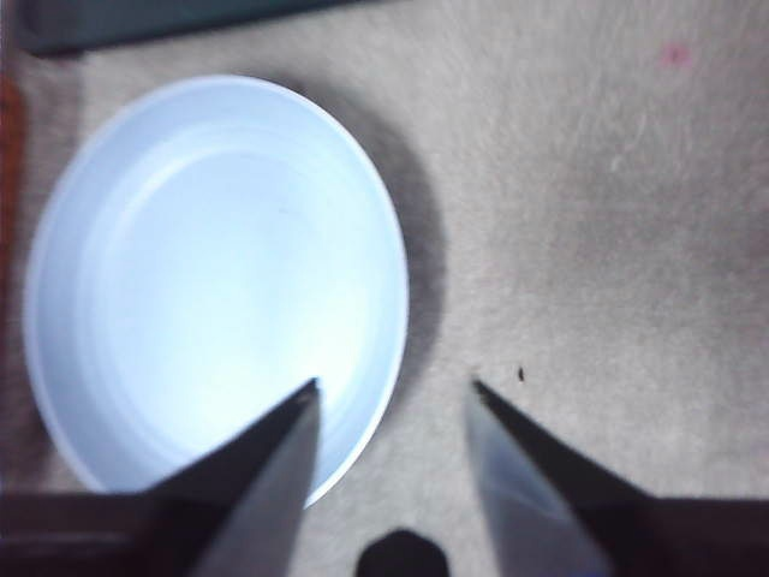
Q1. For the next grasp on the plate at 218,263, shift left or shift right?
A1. From what I can see, left.

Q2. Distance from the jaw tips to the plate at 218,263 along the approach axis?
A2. Looks like 147 mm.

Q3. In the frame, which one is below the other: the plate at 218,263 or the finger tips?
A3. The finger tips appear below the plate at 218,263 in the frame.

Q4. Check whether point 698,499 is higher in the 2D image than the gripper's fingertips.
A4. No.

